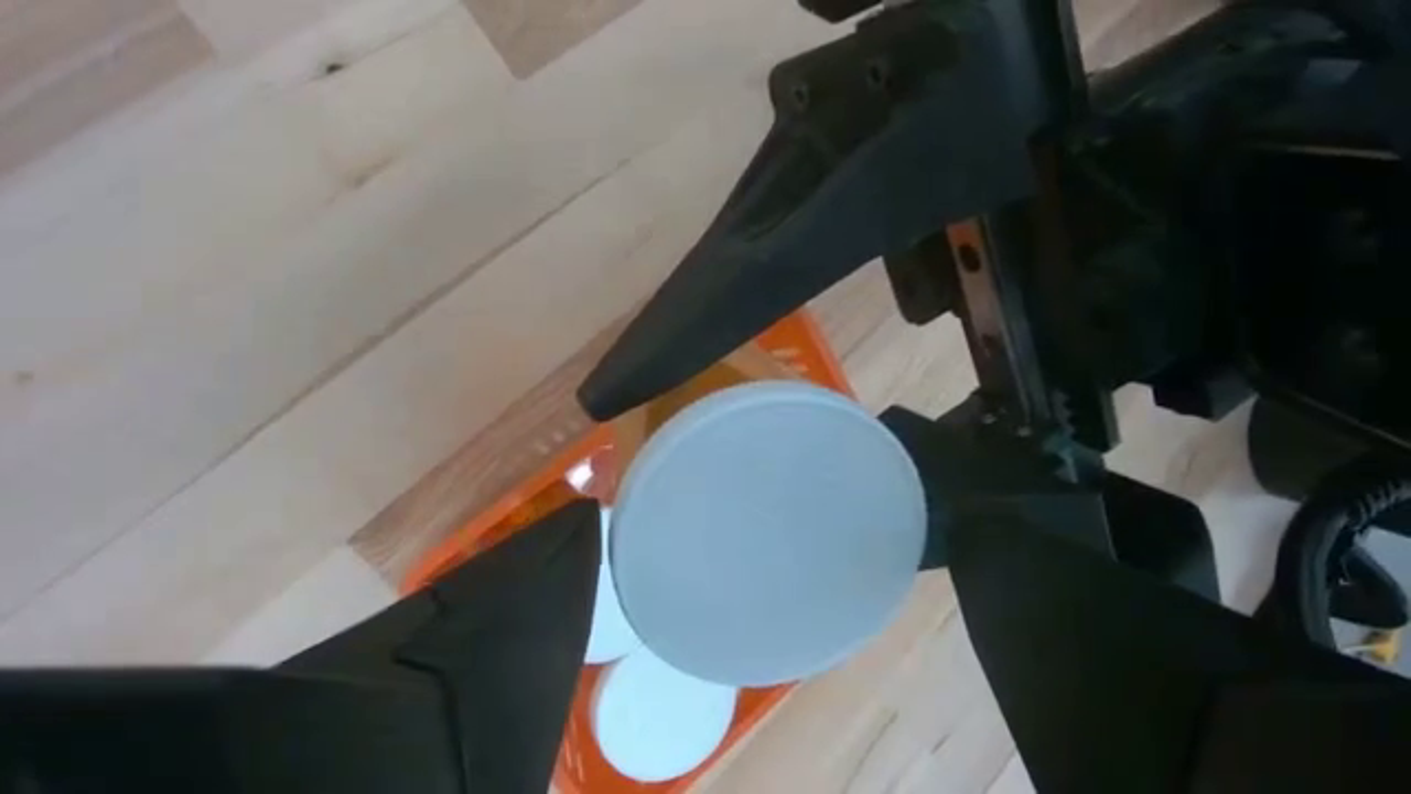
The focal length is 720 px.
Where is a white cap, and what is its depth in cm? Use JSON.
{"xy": [772, 499], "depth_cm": 9.9}
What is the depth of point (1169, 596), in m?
0.071
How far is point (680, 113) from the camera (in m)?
0.280
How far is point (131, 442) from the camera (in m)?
0.213
